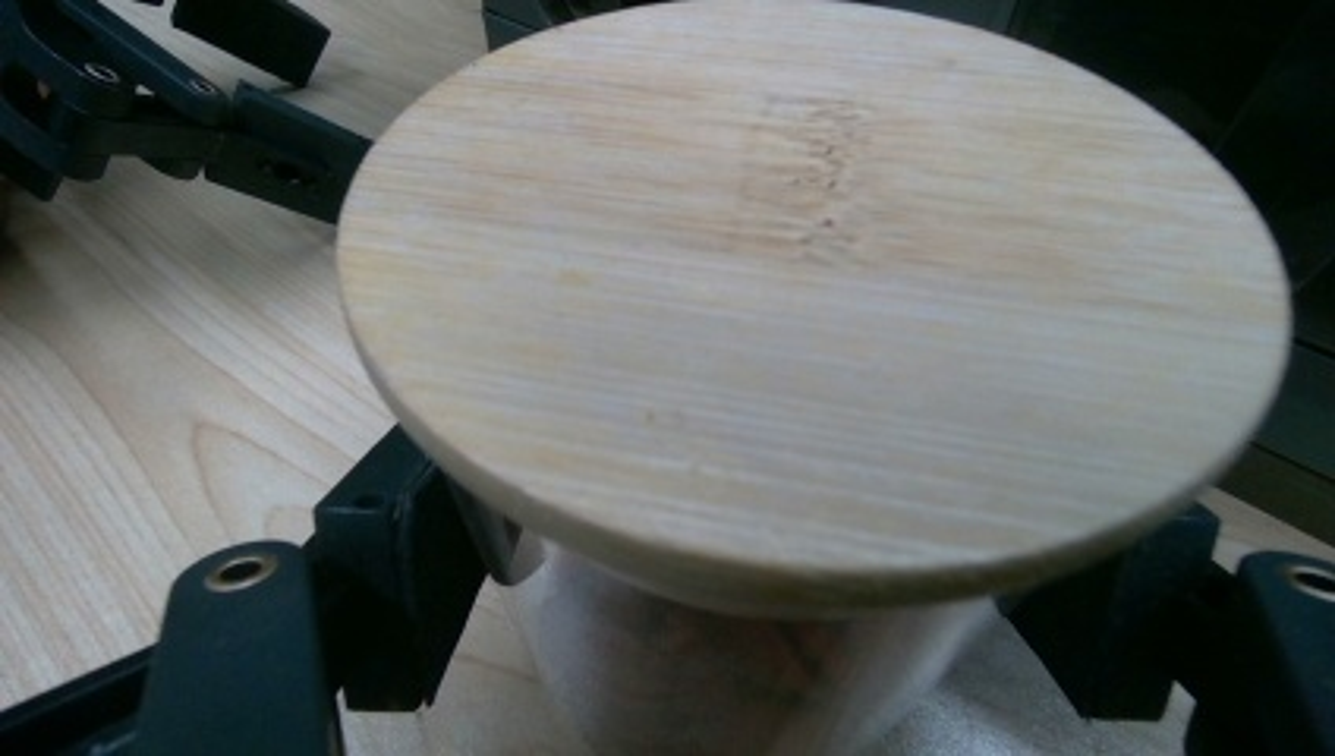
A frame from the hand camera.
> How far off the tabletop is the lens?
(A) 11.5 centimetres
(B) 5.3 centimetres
(A) 11.5 centimetres
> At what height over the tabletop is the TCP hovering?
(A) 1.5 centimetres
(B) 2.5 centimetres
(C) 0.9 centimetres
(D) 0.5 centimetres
(B) 2.5 centimetres
